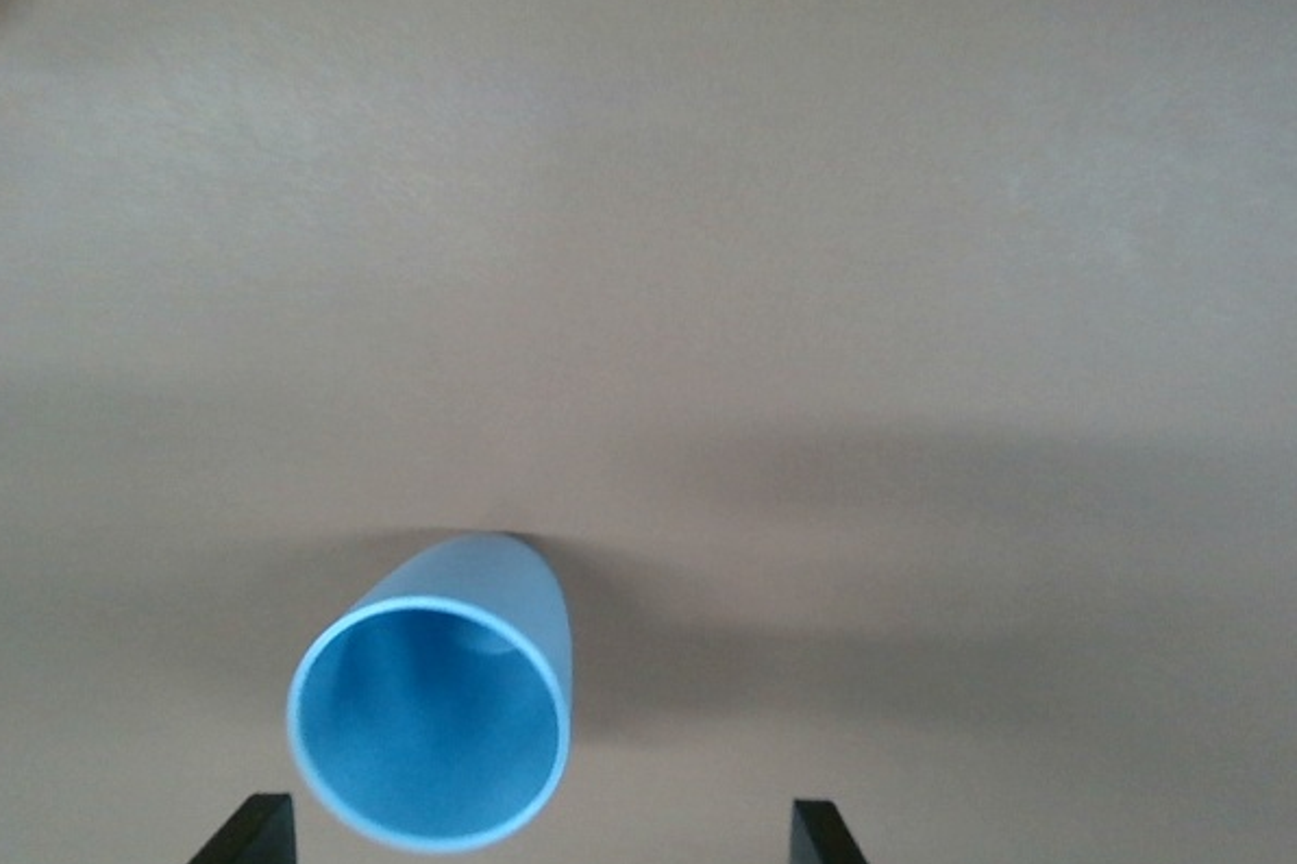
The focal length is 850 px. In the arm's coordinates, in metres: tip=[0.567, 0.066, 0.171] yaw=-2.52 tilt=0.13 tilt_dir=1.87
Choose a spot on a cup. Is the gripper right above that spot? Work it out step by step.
Cup: pixel (431, 717)
Where the gripper would land: (591, 562)
Offset right in the image ≈ -0.054 m
Offset up in the image ≈ -0.043 m
Image right, in the arm's axes = (cos(yaw), sin(yaw)) = (cos(-2.52), sin(-2.52)) = (-0.813, -0.582)
Image up, in the arm's axes = (-sin(yaw), cos(yaw)) = (0.582, -0.813)
Move = offset right · image right + offset up · image up = -0.054 · (-0.813, -0.582) + (-0.043) · (0.582, -0.813) = (0.019, 0.066) m
Target = tip + move = (0.567, 0.066) + (0.019, 0.066) = (0.586, 0.132) m
Length of the move = √(0.019² + 0.066²) = 0.069 m
Lined up (within 0.02 m)? 0.069 ≥ 0.02, so no
